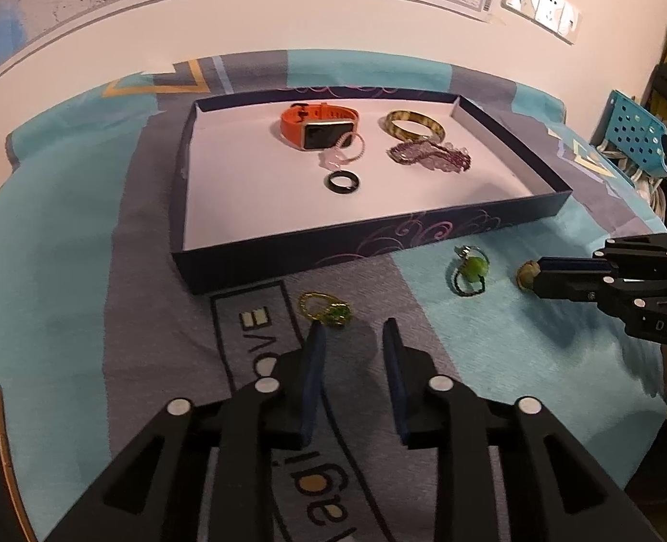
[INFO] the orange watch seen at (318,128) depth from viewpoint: 8.1 inches
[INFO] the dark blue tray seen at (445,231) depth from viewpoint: 6.6 inches
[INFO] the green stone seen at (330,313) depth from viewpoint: 5.5 inches
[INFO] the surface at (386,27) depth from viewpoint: 11.7 inches
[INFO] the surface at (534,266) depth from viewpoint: 6.1 inches
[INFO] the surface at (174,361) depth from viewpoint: 4.6 inches
